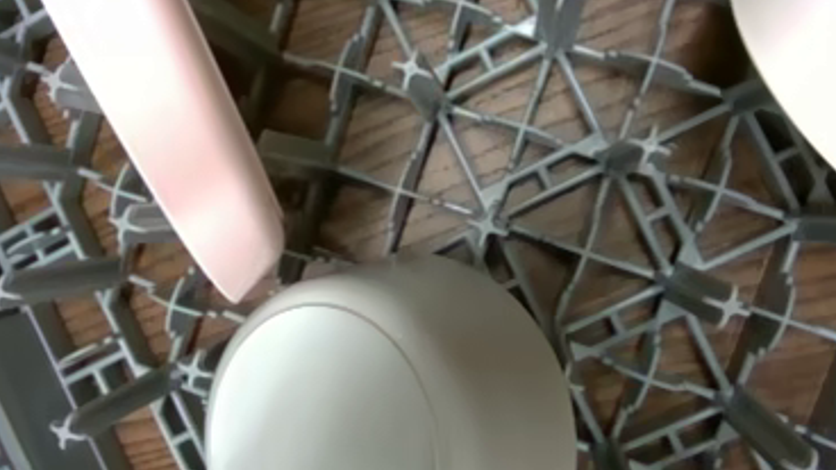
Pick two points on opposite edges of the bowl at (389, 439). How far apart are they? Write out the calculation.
Real size ≈ 11.0 cm
Opposite edges: (208, 465), (572, 417)
Apparent size = √((572 - 208)² + (465 - 417)²) = 367 px
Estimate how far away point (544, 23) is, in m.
0.259
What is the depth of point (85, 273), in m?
0.287
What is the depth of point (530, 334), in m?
0.216
